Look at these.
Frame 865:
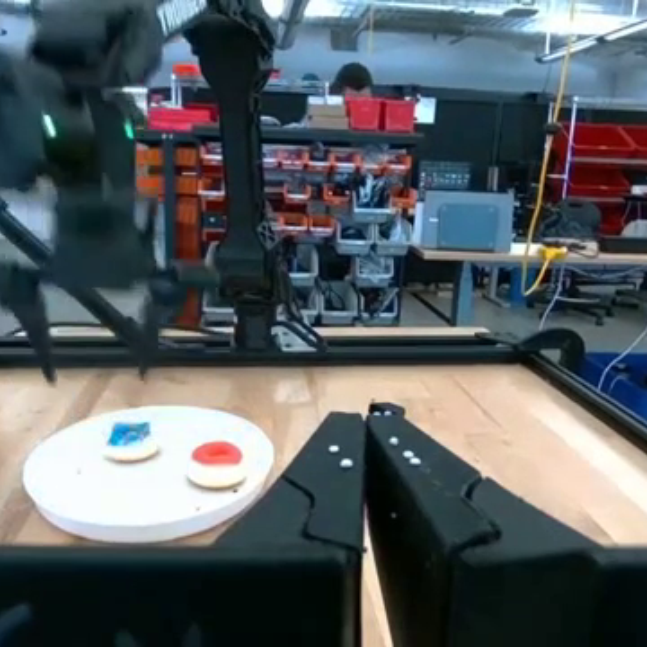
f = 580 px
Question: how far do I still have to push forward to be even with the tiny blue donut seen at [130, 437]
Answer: The tiny blue donut seen at [130, 437] lies ahead of the gripper tips, along the gripper axis, by 33.7 cm.

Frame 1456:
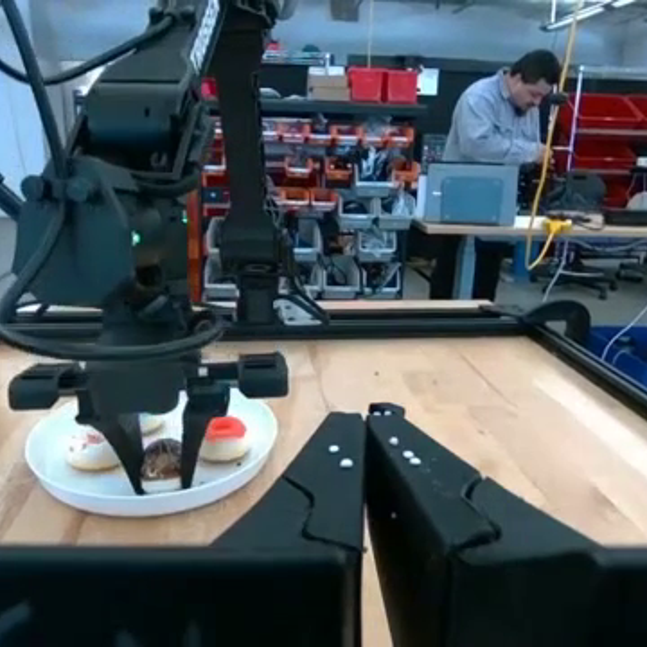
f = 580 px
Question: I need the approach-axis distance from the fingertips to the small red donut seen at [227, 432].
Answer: Along where the gripper points, the separation between its tips and the small red donut seen at [227, 432] is 30.1 cm.

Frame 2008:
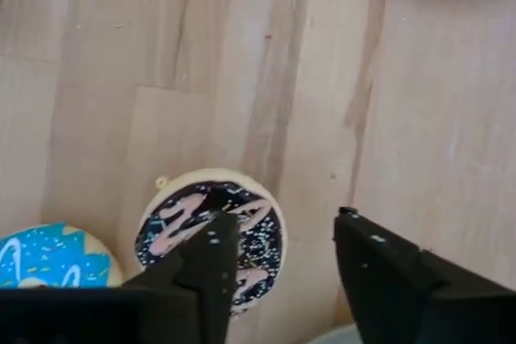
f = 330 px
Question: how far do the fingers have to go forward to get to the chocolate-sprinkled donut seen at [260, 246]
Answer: The remaining forward travel before the fingers are even with the chocolate-sprinkled donut seen at [260, 246] is 5.4 cm.

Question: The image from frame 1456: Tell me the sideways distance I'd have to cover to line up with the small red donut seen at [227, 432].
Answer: The left/right gap between the gripper fingers and the small red donut seen at [227, 432] measures 7.2 cm left.

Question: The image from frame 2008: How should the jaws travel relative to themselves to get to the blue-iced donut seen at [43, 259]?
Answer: I can touch the blue-iced donut seen at [43, 259] with my fingertips by moving 12.0 cm left, 5.1 cm down and 4.6 cm forward.

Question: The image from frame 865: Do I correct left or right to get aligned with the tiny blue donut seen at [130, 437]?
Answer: To reach the tiny blue donut seen at [130, 437], the hand has to go left.

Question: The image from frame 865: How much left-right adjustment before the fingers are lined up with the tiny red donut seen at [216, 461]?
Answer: Seen from the wrist camera, the tiny red donut seen at [216, 461] is offset from the fingertips by 8.1 cm left.

